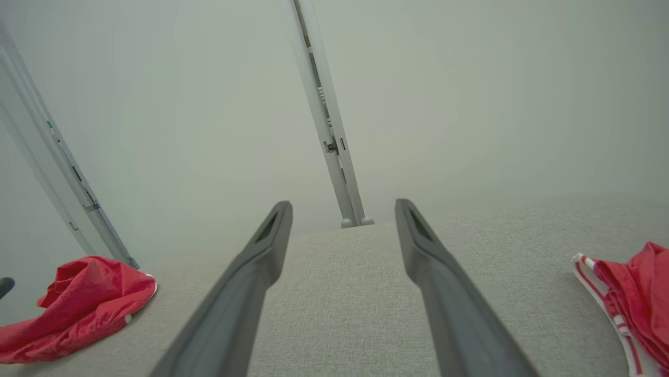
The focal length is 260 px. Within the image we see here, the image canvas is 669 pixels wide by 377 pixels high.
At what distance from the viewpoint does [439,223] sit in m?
0.450

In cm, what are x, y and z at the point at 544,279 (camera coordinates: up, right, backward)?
(-10.3, 23.4, -28.1)

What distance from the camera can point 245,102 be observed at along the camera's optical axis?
2.585 feet

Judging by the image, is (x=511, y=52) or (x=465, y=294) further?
(x=511, y=52)

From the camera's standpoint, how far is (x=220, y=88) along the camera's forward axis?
786mm

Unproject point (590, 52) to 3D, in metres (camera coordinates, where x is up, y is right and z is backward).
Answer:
(0.319, 0.605, -0.577)

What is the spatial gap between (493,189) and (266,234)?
2.629ft

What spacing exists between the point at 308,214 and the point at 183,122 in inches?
20.39

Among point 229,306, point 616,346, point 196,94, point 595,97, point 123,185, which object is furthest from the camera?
point 123,185

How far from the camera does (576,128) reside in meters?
0.640

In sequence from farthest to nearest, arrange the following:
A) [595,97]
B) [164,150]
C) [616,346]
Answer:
1. [164,150]
2. [595,97]
3. [616,346]

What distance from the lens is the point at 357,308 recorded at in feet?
1.016

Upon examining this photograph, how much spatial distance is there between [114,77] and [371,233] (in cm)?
99.3

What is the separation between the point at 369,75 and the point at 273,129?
0.330 meters

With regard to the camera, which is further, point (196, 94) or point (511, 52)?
point (196, 94)

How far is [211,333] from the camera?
5.9cm

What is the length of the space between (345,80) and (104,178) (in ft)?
3.373

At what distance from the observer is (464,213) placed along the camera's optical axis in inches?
18.42

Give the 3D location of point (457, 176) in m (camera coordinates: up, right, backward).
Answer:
(0.031, 0.354, -0.741)

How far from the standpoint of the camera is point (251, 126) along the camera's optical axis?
2.665 feet

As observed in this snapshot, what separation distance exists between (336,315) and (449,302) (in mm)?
270

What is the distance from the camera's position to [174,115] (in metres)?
0.847

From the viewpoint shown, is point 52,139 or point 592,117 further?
point 52,139
